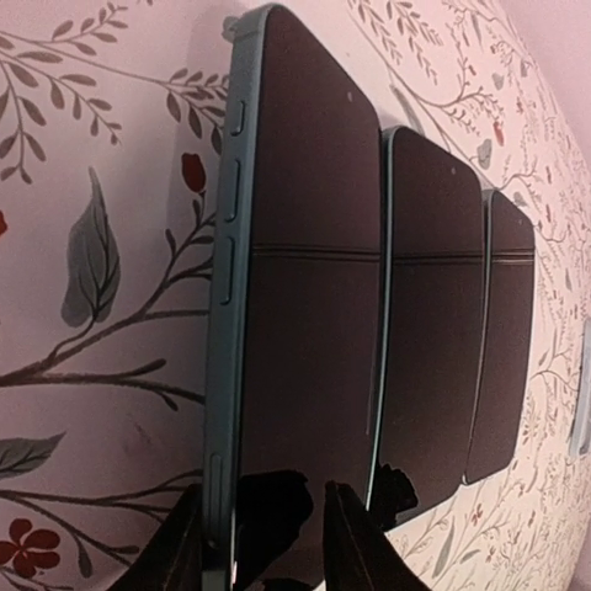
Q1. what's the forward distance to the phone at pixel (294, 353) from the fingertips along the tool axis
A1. 1.7 cm

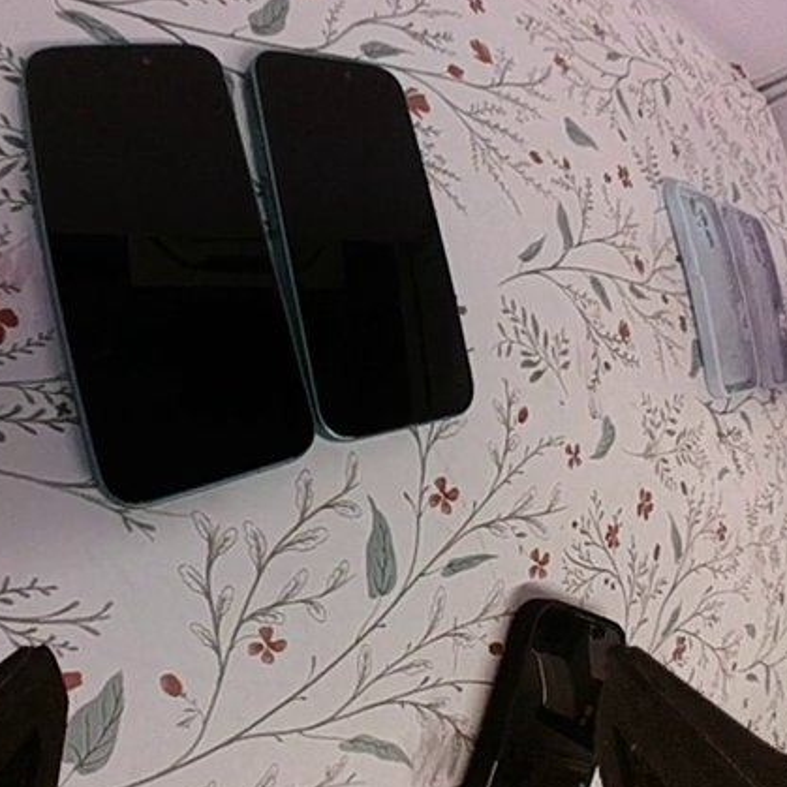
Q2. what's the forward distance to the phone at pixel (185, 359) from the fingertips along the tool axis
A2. 10.3 cm

